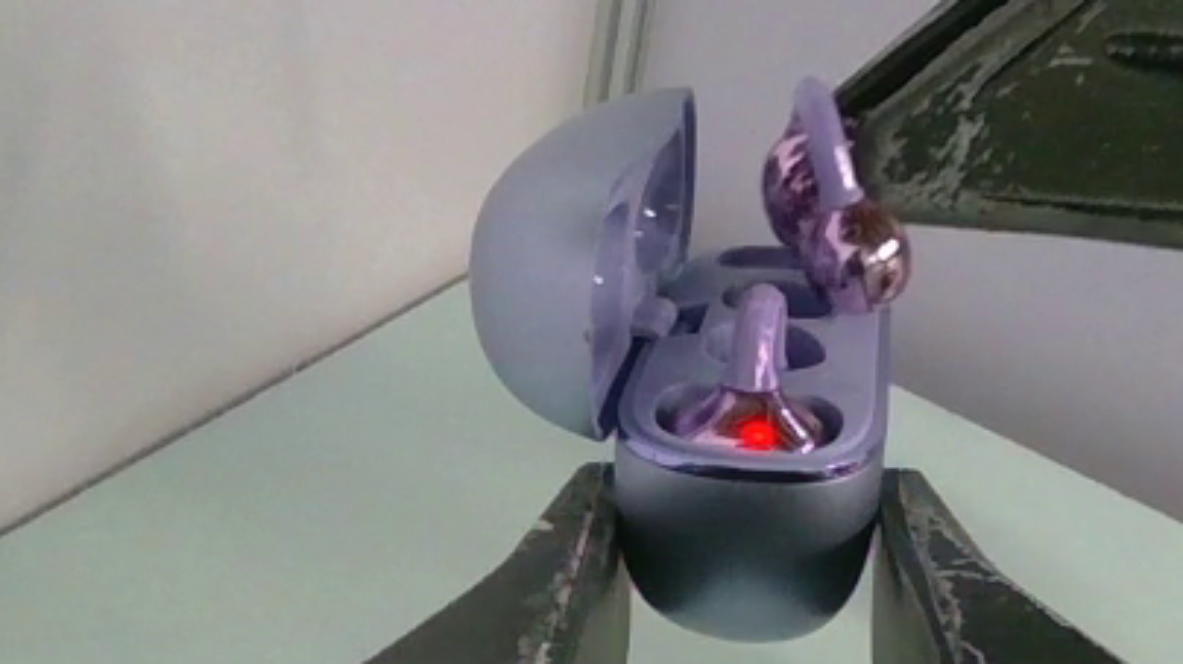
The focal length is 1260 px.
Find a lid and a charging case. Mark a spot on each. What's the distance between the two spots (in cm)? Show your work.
Lid: at (581, 223), depth ≈ 12.2 cm
Charging case: at (598, 302), depth ≈ 12.0 cm
Offset across the image ≈ 0.8 cm
Depth offset = 12.2 - 12.0 = 0.2 cm
Straight-line distance = √(offset across the image² + depth offset²) = √(0.8² + 0.2²) = 0.8 cm
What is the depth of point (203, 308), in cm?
66.9
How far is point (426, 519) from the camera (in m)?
0.67
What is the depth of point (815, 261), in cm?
14.0
